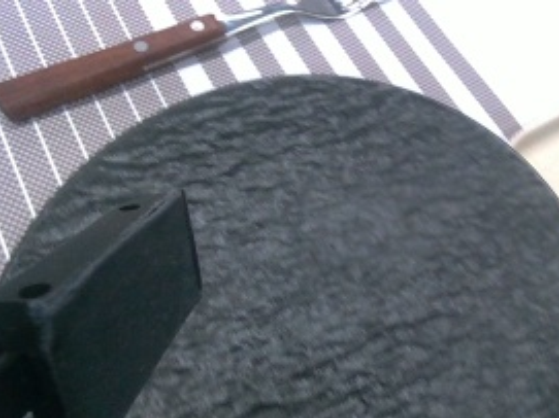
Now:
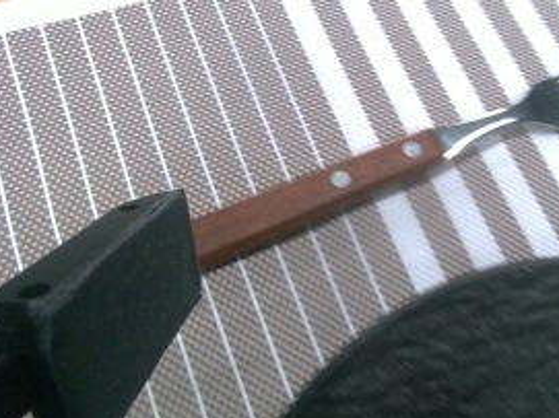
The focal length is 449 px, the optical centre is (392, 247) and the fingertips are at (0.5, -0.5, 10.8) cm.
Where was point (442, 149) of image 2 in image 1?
[223, 28]
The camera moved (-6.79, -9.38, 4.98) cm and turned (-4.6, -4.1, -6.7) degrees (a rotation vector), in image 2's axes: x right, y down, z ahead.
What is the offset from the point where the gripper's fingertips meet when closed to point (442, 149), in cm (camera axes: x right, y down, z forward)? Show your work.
Same point in image 1: (223, 28)
Lens distortion: small
Corrected for the turn = (223, 28) rotated by (4.6, 4.1, 6.7) degrees = (281, -30)
Shift in y = -30 - 149 = -179 px
Pixels from centre = -30 - 247 = -277 px
Depth = (focal length * move down - pixels from centre * move ahead) / shift = (449 * (-9.38) - (-277) * 4.98) / (-179) = (-4211.62 - (-1379.46)) / (-179) = -2832.16 / (-179) = 15.8 cm
Right of the camera = (x - centre x) * depth / focal length = (442 - 392) * 15.8 / 449 = 1.8 cm
Down from the camera = (y - centre y) * depth / focal length = (149 - 247) * 15.8 / 449 = -3.4 cm
Offset = (right, down, depth) - fingertips = (1.8, -3.4, 15.8) - (0.5, -0.5, 10.8) = (1.3, -2.9, 5.0) cm
Between the fingers? no
